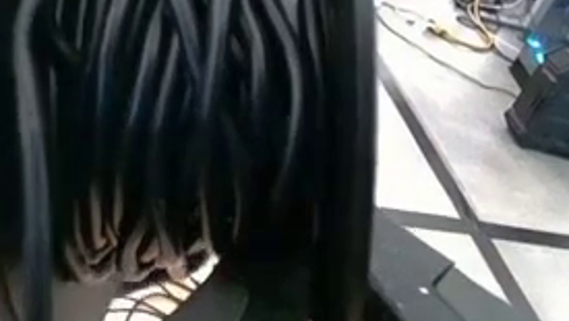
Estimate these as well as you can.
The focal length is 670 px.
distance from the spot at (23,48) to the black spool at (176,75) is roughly 2.0cm
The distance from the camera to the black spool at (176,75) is 8.9cm.
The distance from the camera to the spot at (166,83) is 8.9cm.
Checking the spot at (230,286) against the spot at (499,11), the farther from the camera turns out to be the spot at (499,11).
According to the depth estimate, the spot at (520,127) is 263.9cm from the camera.
